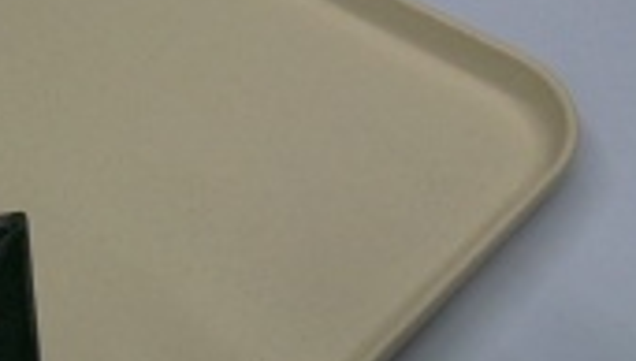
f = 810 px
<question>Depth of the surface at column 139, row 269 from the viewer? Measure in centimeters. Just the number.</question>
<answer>20</answer>
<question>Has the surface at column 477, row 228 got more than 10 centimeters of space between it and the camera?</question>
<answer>yes</answer>
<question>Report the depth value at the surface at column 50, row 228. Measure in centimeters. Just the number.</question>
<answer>21</answer>
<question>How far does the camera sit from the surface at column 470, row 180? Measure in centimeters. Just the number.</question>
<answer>21</answer>
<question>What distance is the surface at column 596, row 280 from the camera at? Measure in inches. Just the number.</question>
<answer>8</answer>
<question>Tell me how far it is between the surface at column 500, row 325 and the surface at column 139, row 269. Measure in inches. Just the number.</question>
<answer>3</answer>
